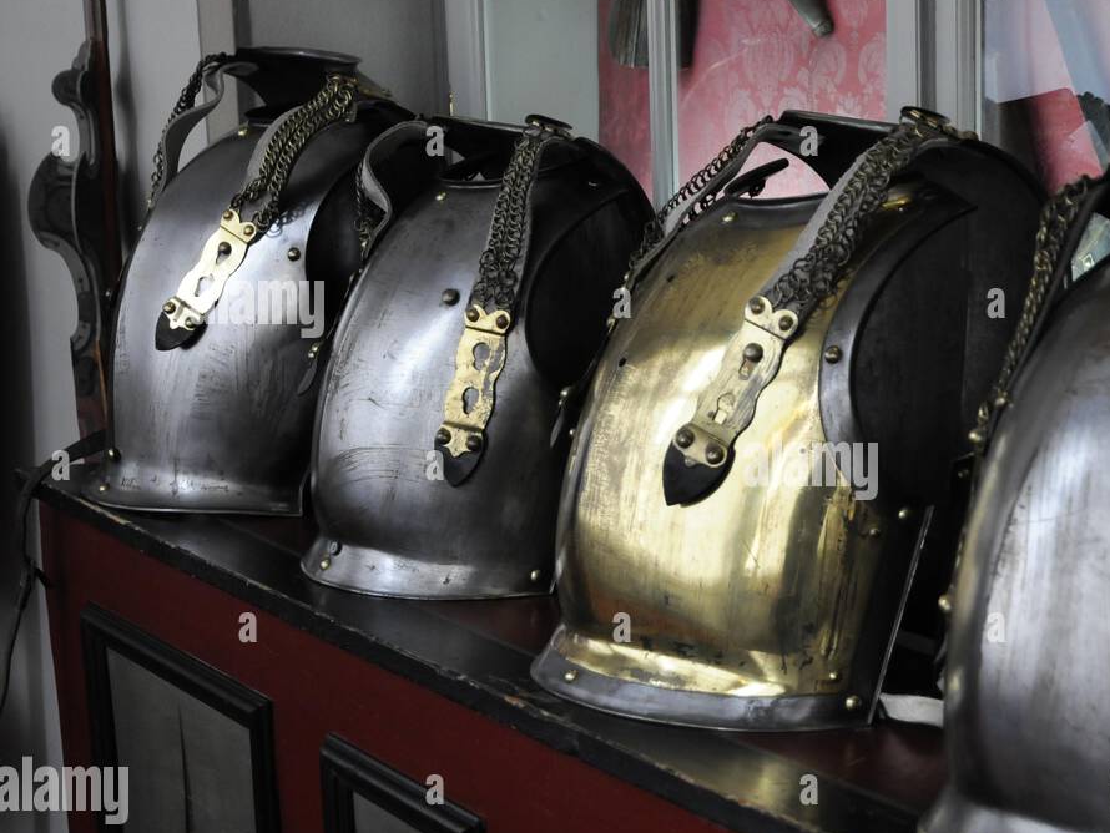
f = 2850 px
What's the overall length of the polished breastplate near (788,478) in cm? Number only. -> 40
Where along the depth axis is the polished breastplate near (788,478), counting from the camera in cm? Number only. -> 170
